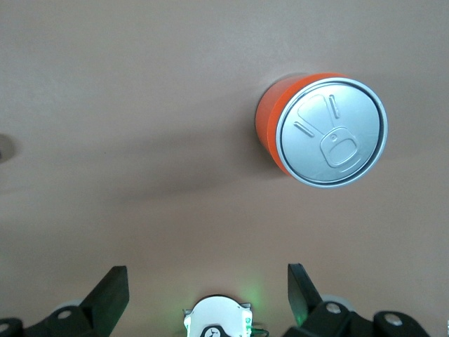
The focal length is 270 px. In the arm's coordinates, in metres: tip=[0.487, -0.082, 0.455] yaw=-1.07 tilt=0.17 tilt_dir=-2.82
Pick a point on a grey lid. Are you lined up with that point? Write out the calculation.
Grey lid: pixel (331, 133)
Going straight down, the gripper lands at: (225, 137)
Gap right in the image ~ 0.161 m
Gap up in the image ~ 0.040 m
Image right, in the arm's axes = (cos(yaw), sin(yaw)) = (cos(-1.07), sin(-1.07)) = (0.480, -0.877)
Image up, in the arm's axes = (-sin(yaw), cos(yaw)) = (0.877, 0.480)
Move = gap right * image right + gap up * image up = 0.161 * (0.480, -0.877) + 0.040 * (0.877, 0.480) = (0.112, -0.122) m
Target = tip + move = (0.487, -0.082) + (0.112, -0.122) = (0.599, -0.204) m
Length of the move = sqrt(0.112**2 + (-0.122)**2) = 0.166 m
Lined up (within 0.02 m)? 0.166 >= 0.02, so no
